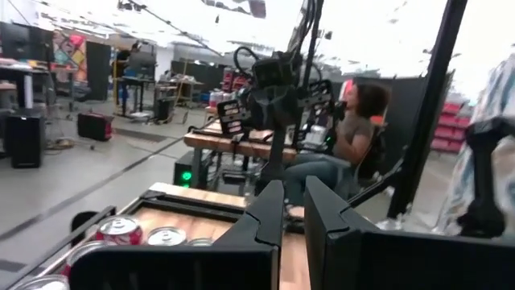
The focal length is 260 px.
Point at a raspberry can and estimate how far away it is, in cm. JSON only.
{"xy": [169, 236], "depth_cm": 37.5}
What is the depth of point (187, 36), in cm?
513.5
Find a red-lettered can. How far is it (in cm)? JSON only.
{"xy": [121, 230], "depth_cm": 36.9}
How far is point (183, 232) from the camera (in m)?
0.389
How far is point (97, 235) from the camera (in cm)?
35.7
